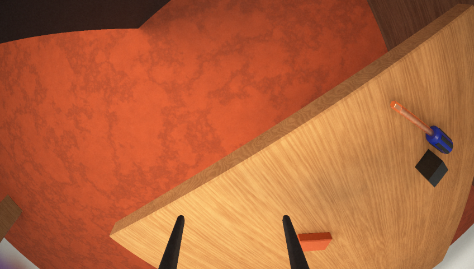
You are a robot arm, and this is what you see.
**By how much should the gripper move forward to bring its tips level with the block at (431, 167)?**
Roughly 4.5 cm.

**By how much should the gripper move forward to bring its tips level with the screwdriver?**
Roughly 5.3 cm.

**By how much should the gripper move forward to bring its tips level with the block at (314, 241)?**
Roughly 4.6 cm.

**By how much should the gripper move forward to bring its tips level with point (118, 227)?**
Roughly 6.4 cm.

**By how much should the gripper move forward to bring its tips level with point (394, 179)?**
Roughly 6.5 cm.

